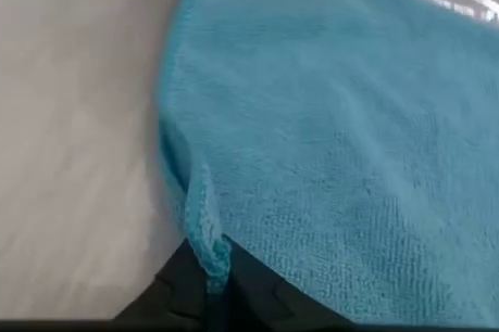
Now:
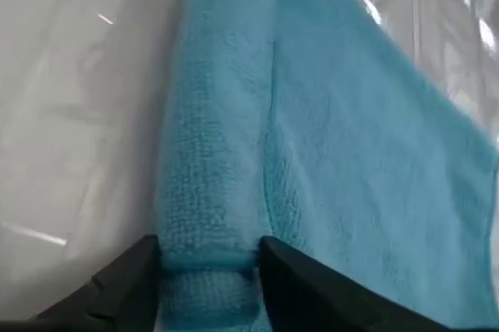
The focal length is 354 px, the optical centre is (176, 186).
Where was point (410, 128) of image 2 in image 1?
out of view
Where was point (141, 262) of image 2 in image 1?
on the gripper
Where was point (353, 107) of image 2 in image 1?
[469, 180]
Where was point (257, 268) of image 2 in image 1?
on the gripper
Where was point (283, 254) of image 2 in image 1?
on the gripper
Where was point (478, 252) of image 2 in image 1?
out of view
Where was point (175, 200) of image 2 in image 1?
moved
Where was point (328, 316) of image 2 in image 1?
on the gripper
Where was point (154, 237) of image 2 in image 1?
on the gripper
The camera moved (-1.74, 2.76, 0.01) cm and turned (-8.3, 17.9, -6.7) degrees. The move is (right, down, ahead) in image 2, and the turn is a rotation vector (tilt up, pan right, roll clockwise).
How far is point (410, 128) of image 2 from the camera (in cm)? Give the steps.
Match in image 1: out of view, so can't triangulate
Estimated depth ≈ 22.2 cm
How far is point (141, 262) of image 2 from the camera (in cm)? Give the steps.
Match in image 1: it moves with the camera, so can't triangulate
Estimated depth ≈ 8.2 cm
